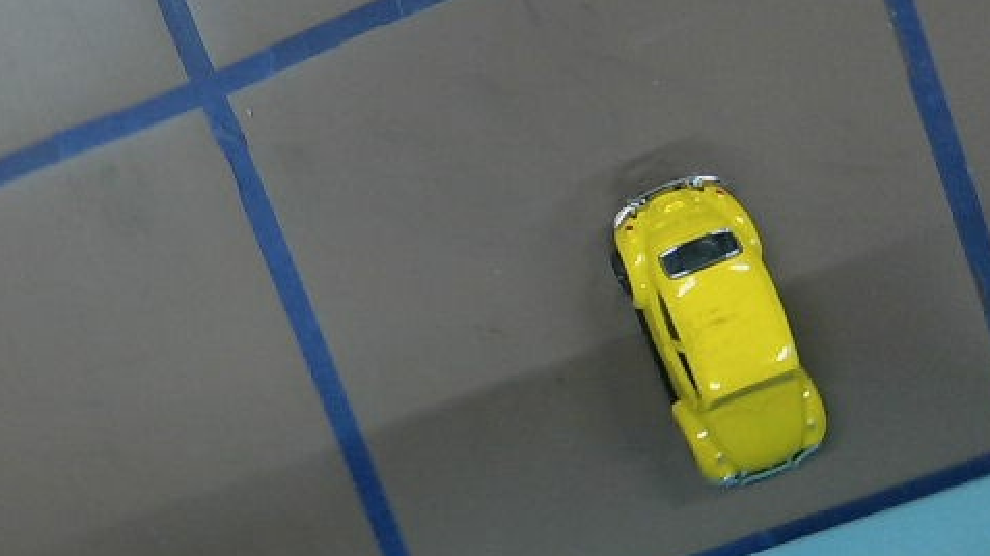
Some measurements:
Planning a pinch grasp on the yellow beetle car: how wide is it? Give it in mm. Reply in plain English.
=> My estimate is 45 millimetres.
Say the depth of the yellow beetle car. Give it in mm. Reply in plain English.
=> I'd say 331 millimetres.
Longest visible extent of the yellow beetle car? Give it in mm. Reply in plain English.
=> It comes to about 111 millimetres.
